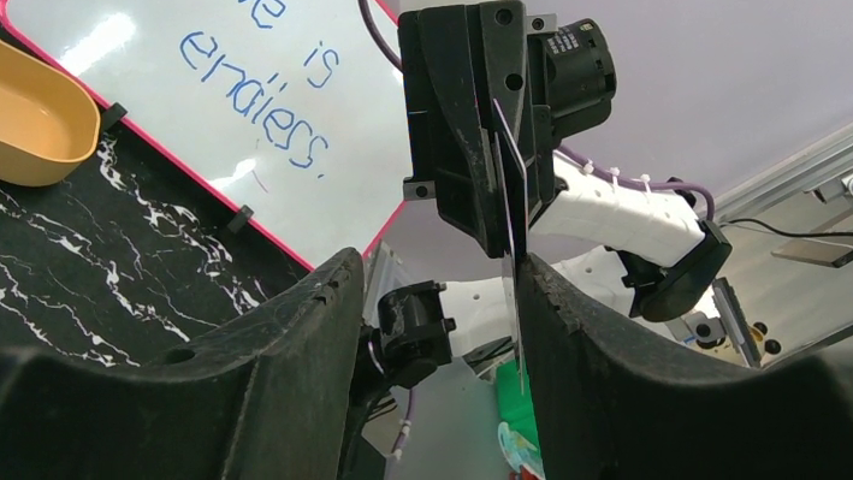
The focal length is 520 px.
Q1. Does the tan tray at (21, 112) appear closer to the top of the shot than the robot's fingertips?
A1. Yes

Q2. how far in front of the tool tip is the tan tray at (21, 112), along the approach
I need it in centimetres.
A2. 24 cm

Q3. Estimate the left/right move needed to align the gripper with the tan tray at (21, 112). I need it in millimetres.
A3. Left: 346 mm

